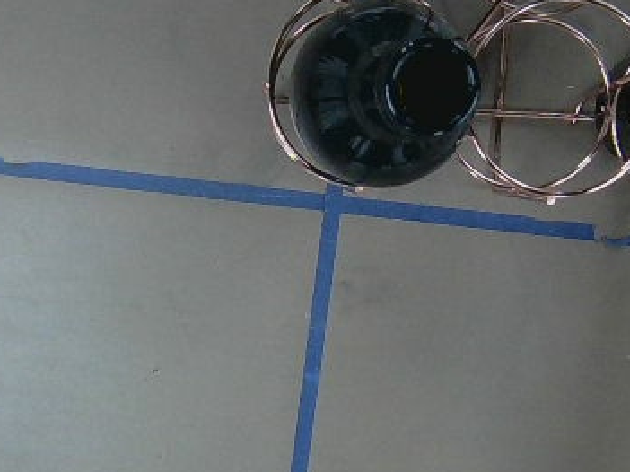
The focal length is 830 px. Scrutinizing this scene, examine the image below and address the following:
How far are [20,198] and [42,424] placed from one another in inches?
5.28

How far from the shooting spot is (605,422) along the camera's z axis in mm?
494

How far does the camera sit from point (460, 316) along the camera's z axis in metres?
0.486

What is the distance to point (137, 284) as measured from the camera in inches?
18.87

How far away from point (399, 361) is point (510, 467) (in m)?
0.095

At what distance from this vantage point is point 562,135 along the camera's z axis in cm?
47.7

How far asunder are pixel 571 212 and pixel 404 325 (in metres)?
0.116

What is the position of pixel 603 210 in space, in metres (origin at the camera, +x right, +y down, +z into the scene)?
(0.166, -0.014, 0.483)

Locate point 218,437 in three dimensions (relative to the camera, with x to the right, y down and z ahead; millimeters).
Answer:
(-58, 120, 488)

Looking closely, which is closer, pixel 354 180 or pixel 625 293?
pixel 354 180

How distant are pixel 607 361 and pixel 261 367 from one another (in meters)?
0.205

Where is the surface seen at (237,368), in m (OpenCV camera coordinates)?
(-0.046, 0.078, 0.485)

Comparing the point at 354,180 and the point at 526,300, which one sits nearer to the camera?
the point at 354,180

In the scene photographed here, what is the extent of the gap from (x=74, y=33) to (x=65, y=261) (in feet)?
0.419

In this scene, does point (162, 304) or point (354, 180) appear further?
point (162, 304)

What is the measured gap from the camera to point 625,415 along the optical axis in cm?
49.4

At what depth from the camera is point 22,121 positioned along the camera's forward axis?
46.9cm

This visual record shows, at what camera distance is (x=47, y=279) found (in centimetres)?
47.7

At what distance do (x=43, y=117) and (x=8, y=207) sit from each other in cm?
5.5

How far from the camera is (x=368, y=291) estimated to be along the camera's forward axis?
1.585 feet

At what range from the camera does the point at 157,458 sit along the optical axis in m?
0.488
